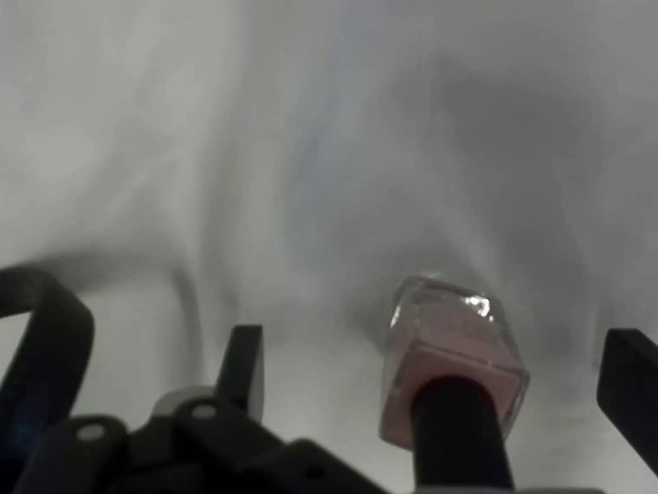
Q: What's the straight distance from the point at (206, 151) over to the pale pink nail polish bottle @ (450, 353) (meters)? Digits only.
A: 0.083
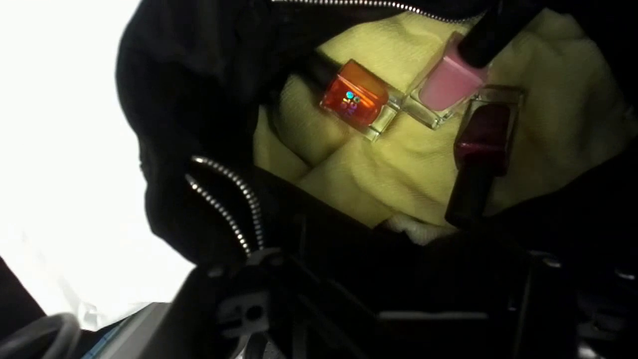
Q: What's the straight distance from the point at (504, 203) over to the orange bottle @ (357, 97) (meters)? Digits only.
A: 0.111
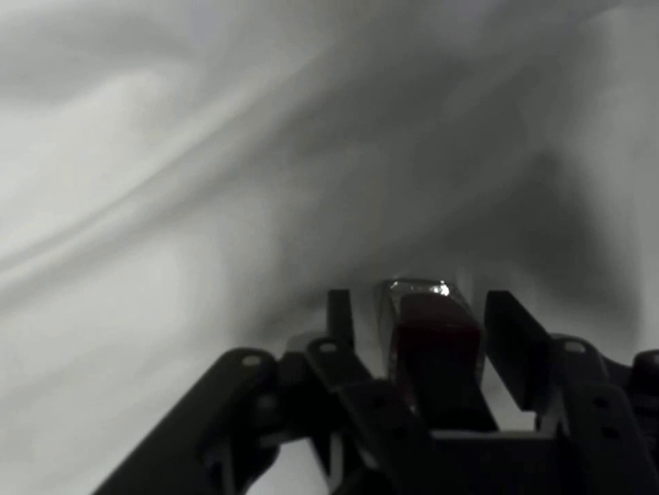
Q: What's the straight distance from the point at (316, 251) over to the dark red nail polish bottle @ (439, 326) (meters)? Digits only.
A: 0.057
